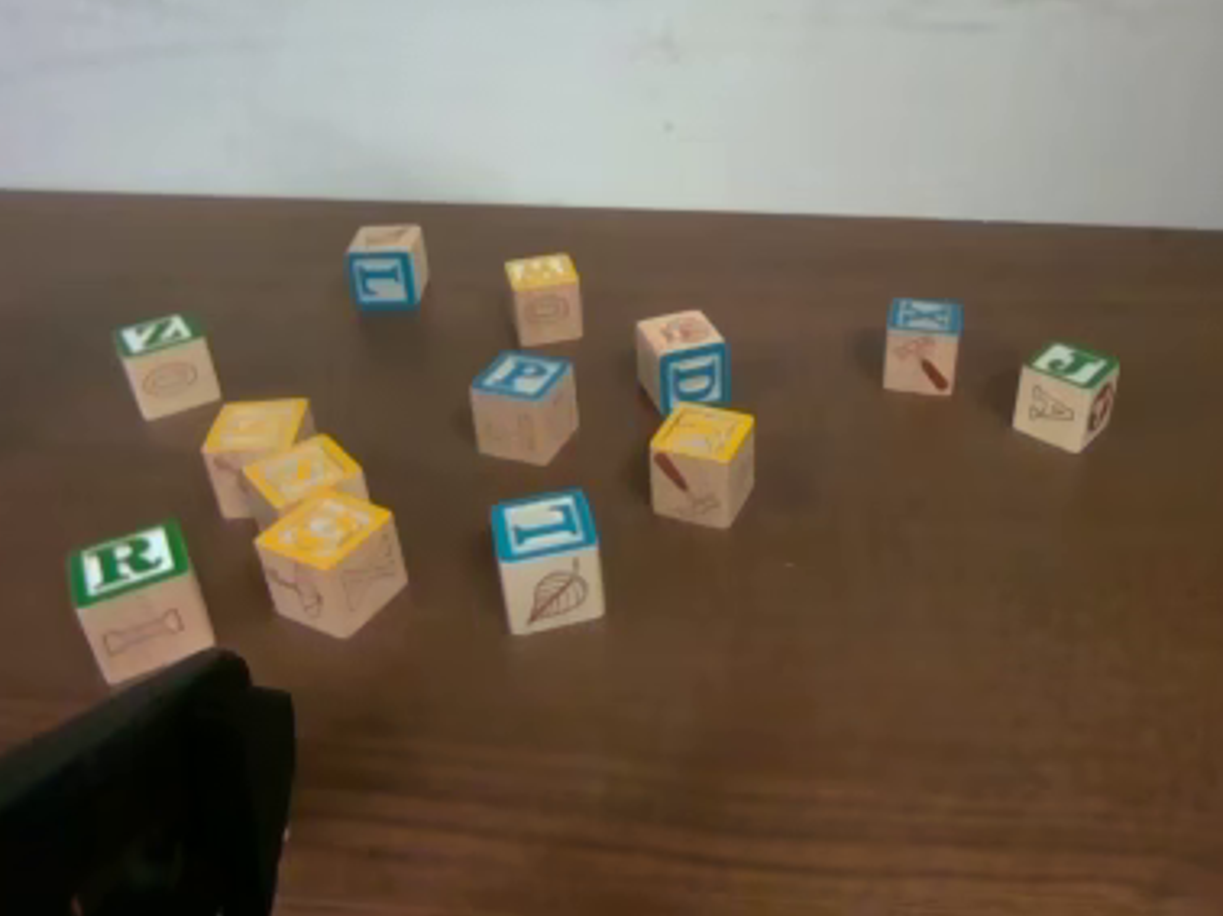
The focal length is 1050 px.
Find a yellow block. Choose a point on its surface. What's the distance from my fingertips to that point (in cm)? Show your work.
Where the fingertips would meet: pixel (771, 719), depth ≈ 9.5 cm
Yellow block: pixel (706, 432), depth ≈ 37.5 cm
Forward = object depth - fingertip depth = 37.5 - 9.5 = 28.0 cm
Right of the fingertips ≈ -2.4 cm
Down from the fingertips ≈ 0.0 cm
Distance = sqrt(forward^2 + right^2 + down^2) = sqrt(28.0^2 + (-2.4)^2 + 0.0^2) = 28.1 cm
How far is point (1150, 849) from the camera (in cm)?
27.1
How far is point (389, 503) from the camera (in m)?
0.388
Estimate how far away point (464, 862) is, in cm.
26.4
